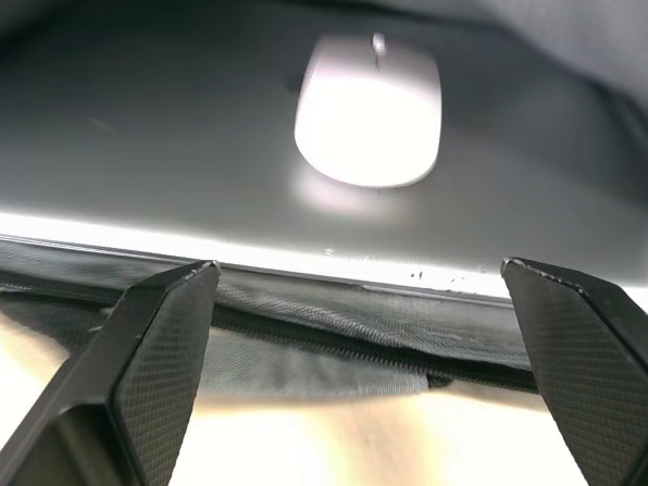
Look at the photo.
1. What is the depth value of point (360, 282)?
roughly 148 mm
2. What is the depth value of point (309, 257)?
roughly 150 mm
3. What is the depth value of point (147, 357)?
roughly 66 mm
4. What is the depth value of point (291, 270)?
roughly 148 mm
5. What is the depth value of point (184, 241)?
roughly 149 mm
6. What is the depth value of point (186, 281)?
roughly 84 mm
